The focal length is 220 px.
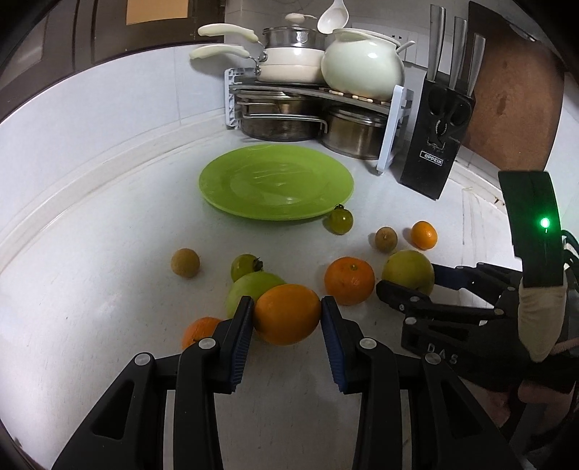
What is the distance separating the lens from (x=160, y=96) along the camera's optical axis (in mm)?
340

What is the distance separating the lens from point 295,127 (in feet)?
1.409

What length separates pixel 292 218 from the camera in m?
0.235

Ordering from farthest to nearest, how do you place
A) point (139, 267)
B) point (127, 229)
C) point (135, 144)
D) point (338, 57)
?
1. point (135, 144)
2. point (338, 57)
3. point (127, 229)
4. point (139, 267)

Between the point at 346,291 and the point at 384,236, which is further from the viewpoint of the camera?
the point at 384,236

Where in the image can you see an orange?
(287, 313)

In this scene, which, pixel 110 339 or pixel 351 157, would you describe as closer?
pixel 110 339

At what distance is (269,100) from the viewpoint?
14.92 inches

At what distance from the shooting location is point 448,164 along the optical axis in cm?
28.4

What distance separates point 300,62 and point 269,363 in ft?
1.624

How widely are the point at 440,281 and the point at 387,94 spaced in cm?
31.7

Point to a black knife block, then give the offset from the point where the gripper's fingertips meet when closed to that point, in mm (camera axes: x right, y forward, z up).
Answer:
(436, 145), offset (249, 152, 202)

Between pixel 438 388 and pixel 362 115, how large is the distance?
0.426 metres

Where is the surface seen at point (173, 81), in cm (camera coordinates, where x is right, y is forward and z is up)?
(-24.8, 33.9, 35.6)

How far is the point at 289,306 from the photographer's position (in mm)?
103

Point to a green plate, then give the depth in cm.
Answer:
[276,183], 31.2 cm

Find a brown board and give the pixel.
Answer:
(514, 98)

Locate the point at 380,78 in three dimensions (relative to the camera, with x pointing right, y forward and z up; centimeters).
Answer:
(15.1, 26.2, 27.0)

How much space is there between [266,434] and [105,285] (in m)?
0.210

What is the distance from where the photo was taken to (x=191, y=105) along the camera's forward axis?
412mm

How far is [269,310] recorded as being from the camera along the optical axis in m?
0.102

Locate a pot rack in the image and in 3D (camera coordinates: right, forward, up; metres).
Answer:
(395, 128), at (0.174, 0.294, 0.190)
